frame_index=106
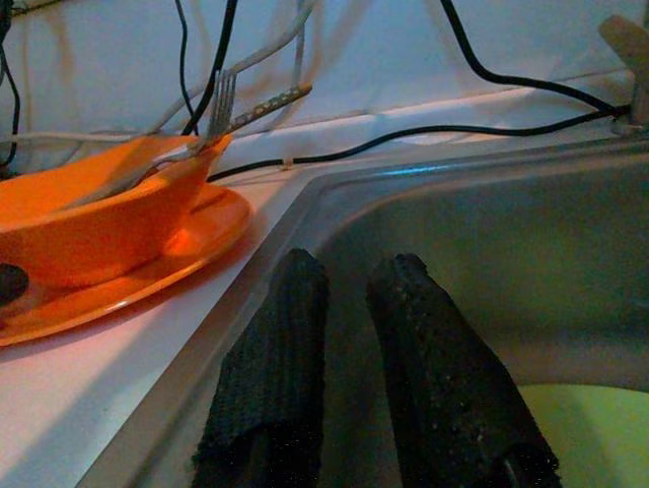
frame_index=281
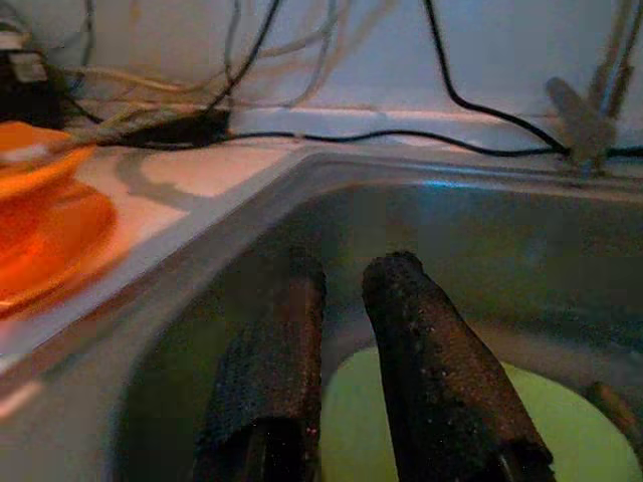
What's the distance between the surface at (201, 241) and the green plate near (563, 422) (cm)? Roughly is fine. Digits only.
32

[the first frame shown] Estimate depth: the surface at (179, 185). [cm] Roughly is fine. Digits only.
22

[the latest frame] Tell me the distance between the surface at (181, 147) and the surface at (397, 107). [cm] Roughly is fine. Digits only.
26

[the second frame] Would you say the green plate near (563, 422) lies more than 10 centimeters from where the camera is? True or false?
True.

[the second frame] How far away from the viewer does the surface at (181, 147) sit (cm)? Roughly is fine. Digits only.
48

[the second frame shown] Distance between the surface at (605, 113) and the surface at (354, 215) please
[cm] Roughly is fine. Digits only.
23

